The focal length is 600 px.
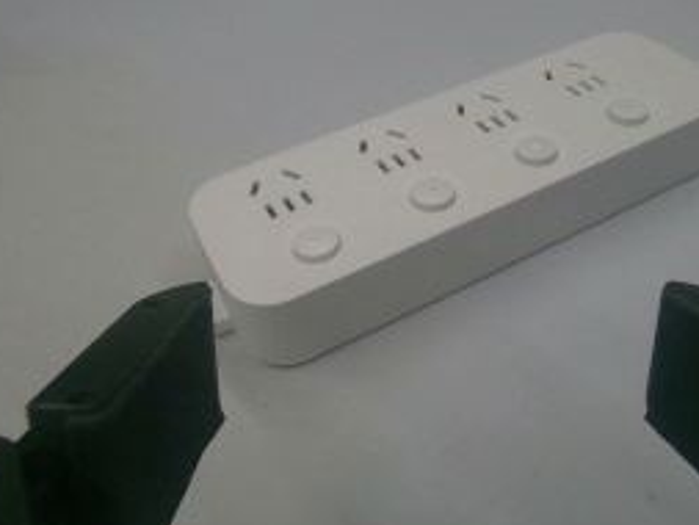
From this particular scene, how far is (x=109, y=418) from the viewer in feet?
0.215

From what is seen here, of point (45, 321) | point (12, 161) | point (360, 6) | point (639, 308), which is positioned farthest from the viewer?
point (360, 6)

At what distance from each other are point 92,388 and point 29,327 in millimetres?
170

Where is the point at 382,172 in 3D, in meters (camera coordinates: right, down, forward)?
(0.012, -0.031, 0.207)

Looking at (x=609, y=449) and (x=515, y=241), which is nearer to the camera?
(x=609, y=449)

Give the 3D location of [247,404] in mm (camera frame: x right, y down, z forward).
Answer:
(-32, 44, 186)

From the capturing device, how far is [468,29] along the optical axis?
33.3 centimetres

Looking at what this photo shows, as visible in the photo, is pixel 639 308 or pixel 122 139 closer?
pixel 639 308

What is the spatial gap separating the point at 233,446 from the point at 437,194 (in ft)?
0.328

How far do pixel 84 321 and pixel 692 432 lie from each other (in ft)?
0.638

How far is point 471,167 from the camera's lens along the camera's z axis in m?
0.204

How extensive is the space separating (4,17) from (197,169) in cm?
23.6

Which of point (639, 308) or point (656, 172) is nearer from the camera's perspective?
point (639, 308)

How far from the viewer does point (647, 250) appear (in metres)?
0.213

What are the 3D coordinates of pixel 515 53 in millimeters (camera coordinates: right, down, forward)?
(86, -108, 311)

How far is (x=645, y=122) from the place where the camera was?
0.699ft

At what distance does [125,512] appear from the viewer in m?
0.068

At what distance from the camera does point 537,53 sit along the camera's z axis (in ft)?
1.014

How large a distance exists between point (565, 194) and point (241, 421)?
0.129 meters

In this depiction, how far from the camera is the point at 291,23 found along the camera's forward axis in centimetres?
35.7

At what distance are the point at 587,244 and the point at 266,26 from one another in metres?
0.235

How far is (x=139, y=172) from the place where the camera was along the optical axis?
0.273 meters

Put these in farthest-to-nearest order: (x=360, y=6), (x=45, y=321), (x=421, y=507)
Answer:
(x=360, y=6) → (x=45, y=321) → (x=421, y=507)
